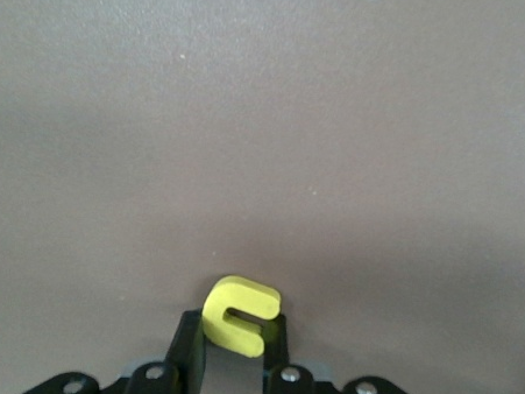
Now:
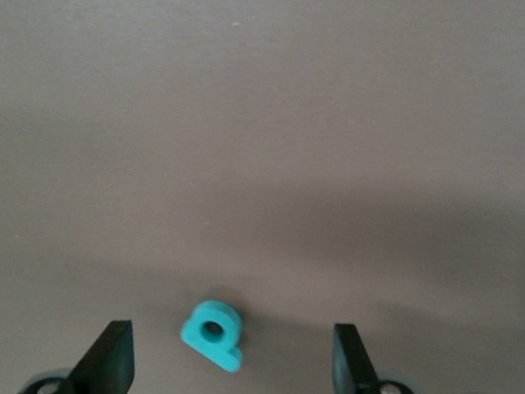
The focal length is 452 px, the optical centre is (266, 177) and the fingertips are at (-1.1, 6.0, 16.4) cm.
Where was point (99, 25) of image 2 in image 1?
[16, 39]
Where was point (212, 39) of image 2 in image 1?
[152, 71]
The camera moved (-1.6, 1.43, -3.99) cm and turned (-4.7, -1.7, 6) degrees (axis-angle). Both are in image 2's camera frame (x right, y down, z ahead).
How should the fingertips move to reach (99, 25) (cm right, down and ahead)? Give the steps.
In image 1: (16, 39)
Lens distortion: small
Corrected for the turn = (16, 39) rotated by (4.7, 1.7, -6) degrees = (12, 27)
Parallax in x = 12 − 99 = -87 px
Pixels from centre = 12 − 266 = -254 px
Depth = (focal length × move right − pixels from centre × move ahead) / parallax = (452 × (-1.6) − (-254) × (-3.99)) / (-87) = (-723.2 − 1013.46) / (-87) = -1736.66 / (-87) = 20.0 cm
Right of the camera = (x − centre x) × depth / focal length = (99 − 266) × 20.0 / 452 = -7.4 cm
Down from the camera = (y − centre y) × depth / focal length = (25 − 177) × 20.0 / 452 = -6.7 cm
Offset = (right, down, depth) − fingertips = (-7.4, -6.7, 20.0) − (-1.1, 6.0, 16.4) = (-6.3, -12.7, 3.6) cm
Between the fingers? no
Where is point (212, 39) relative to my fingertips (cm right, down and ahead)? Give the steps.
In image 1: (152, 71)
Lens distortion: small
Corrected for the turn = (152, 71) rotated by (4.7, 1.7, -6) degrees = (151, 44)
Parallax in x = 151 − 212 = -61 px
Pixels from centre = 151 − 266 = -115 px
Depth = (focal length × move right − pixels from centre × move ahead) / parallax = (452 × (-1.6) − (-115) × (-3.99)) / (-61) = (-723.2 − 458.85) / (-61) = -1182.05 / (-61) = 19.4 cm
Right of the camera = (x − centre x) × depth / focal length = (212 − 266) × 19.4 / 452 = -2.3 cm
Down from the camera = (y − centre y) × depth / focal length = (39 − 177) × 19.4 / 452 = -5.9 cm
Offset = (right, down, depth) − fingertips = (-2.3, -5.9, 19.4) − (-1.1, 6.0, 16.4) = (-1.2, -11.9, 3.0) cm
Between the fingers? no
